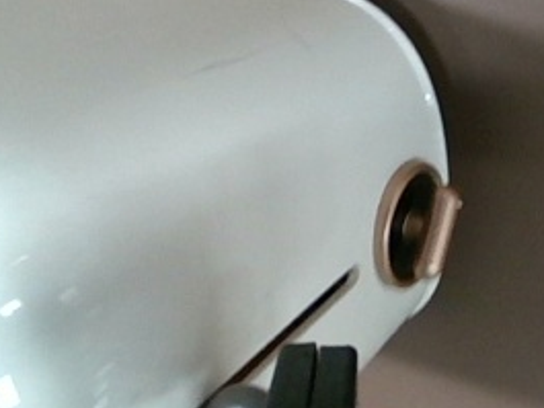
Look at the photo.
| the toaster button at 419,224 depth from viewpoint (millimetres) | 240 |
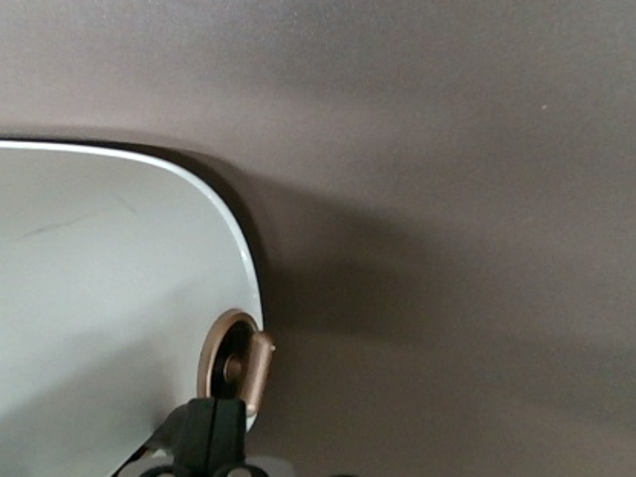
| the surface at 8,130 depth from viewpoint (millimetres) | 270 |
